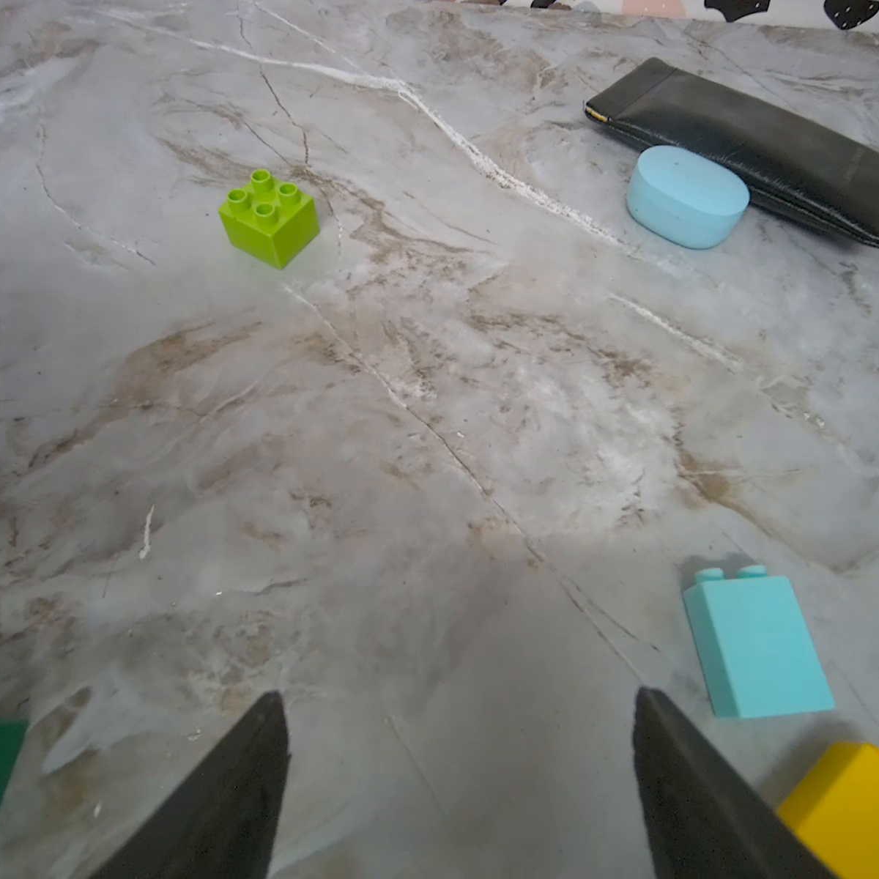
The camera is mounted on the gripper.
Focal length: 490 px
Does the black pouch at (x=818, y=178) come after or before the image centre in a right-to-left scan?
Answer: before
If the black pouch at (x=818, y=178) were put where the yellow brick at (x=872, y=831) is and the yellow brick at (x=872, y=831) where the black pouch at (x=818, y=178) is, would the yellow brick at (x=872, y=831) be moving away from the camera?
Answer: yes
